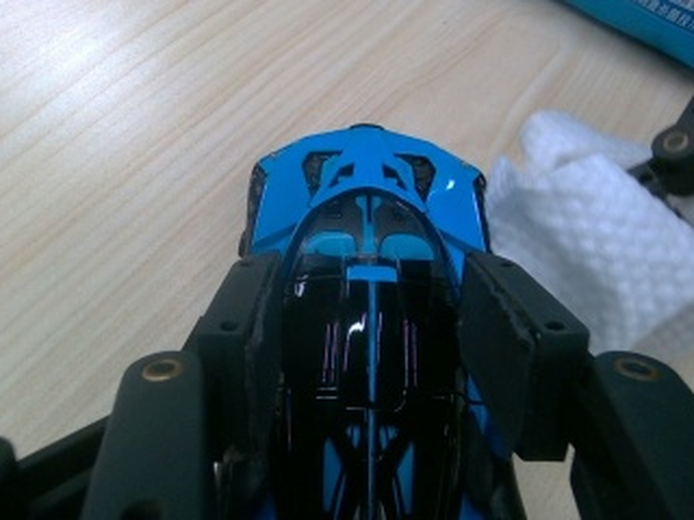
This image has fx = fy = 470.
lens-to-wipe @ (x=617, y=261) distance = 9.6 cm
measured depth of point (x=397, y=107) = 17.8 cm
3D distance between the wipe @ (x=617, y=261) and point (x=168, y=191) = 13.1 cm
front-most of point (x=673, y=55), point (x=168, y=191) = point (x=168, y=191)
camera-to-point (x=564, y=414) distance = 7.0 cm
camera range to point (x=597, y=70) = 19.2 cm
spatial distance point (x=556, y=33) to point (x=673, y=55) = 4.4 cm
